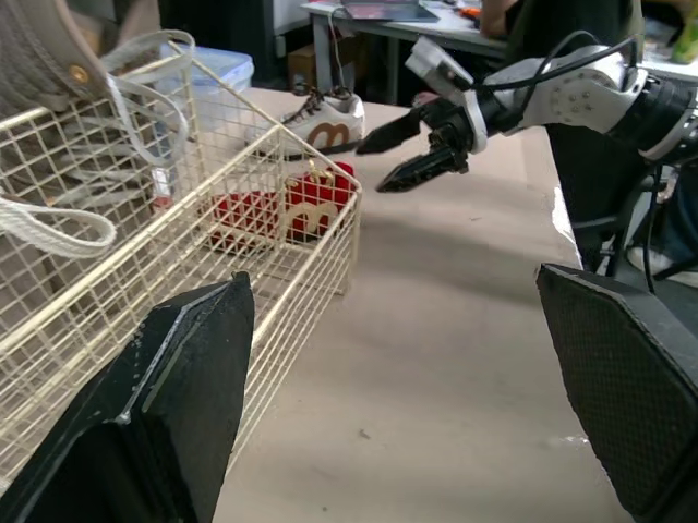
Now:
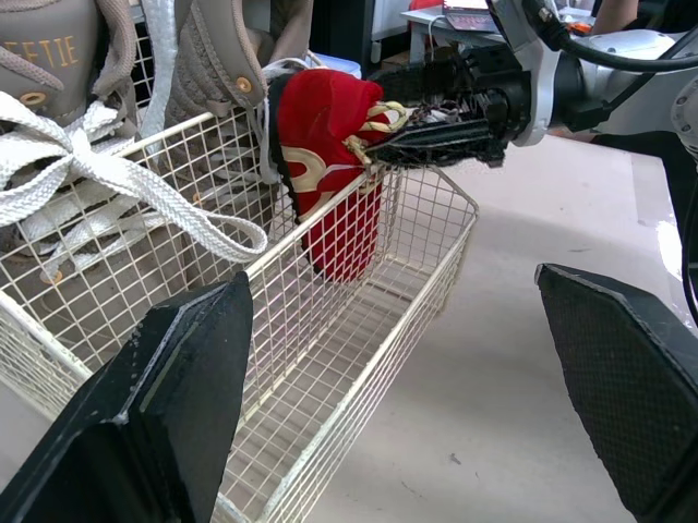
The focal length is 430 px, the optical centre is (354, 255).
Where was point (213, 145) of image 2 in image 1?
[56, 143]
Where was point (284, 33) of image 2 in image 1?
[126, 18]
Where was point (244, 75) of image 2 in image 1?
[78, 64]
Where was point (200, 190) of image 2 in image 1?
[49, 194]
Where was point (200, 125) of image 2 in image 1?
[31, 122]
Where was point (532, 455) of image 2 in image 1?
[437, 418]
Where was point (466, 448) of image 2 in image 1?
[373, 422]
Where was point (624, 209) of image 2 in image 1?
[514, 176]
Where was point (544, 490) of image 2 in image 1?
[449, 449]
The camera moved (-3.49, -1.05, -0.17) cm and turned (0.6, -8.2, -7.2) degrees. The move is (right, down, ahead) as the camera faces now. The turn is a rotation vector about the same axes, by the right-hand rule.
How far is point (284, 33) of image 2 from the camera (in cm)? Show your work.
Same point in image 1: (126, 18)
Lens distortion: small
Corrected for the turn = (126, 18) rotated by (-0.6, 8.2, 7.2) degrees = (229, 16)
Parallax in x = 229 − 284 = -55 px
Pixels from centre = 229 − 354 = -125 px
Depth = (focal length × move right − pixels from centre × move ahead) ÷ parallax = (430 × (-3.49) − (-125) × (-0.17)) ÷ (-55) = (-1500.7 − 21.25) ÷ (-55) = -1521.95 ÷ (-55) = 27.7 cm
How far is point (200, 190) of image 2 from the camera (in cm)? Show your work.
Same point in image 1: (49, 194)
Lens distortion: too large to triangulate
Depth ≈ 26.2 cm
